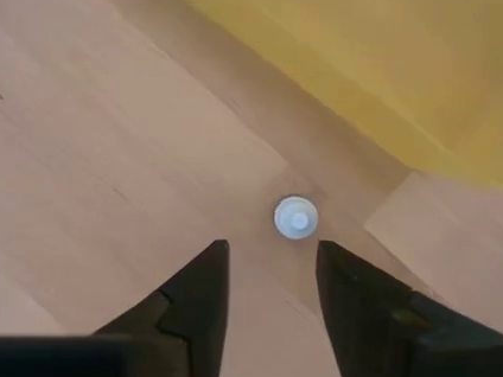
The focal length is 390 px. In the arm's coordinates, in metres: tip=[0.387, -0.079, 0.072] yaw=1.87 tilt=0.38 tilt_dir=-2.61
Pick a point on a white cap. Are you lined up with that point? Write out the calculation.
White cap: at (297, 216)
Spot straight below the gripper: (281, 239)
Offset right in the picture: about 0.007 m
Offset up in the picture: about 0.012 m
Picture right, in the arm's axes = (cos(yaw), sin(yaw)) = (cos(1.87), sin(1.87)) = (-0.295, 0.956)
Picture up, in the arm's axes = (-sin(yaw), cos(yaw)) = (-0.956, -0.295)
Move = offset right * picture right + offset up * picture up = 0.007 * (-0.295, 0.956) + 0.012 * (-0.956, -0.295) = (-0.014, 0.003) m
New position = tip + move = (0.387, -0.079) + (-0.014, 0.003) = (0.373, -0.076) m
Length of the move = sqrt((-0.014)^2 + 0.003^2) = 0.014 m
Lined up (within 0.02 m)? 0.014 < 0.02, so yes
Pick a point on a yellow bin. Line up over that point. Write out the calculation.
Yellow bin: at (469, 71)
Spot straight below the gripper: (281, 239)
Offset right in the picture: about 0.090 m
Offset up in the picture: about 0.082 m
Picture right, in the arm's axes = (cos(yaw), sin(yaw)) = (cos(1.87), sin(1.87)) = (-0.295, 0.956)
Picture up, in the arm's axes = (-sin(yaw), cos(yaw)) = (-0.956, -0.295)
Move = offset right * picture right + offset up * picture up = 0.090 * (-0.295, 0.956) + 0.082 * (-0.956, -0.295) = (-0.105, 0.062) m
New position = tip + move = (0.387, -0.079) + (-0.105, 0.062) = (0.282, -0.017) m
Length of the move = sqrt((-0.105)^2 + 0.062^2) = 0.122 m
Lined up before moving (within 0.02 m)? 0.122 >= 0.02, so no
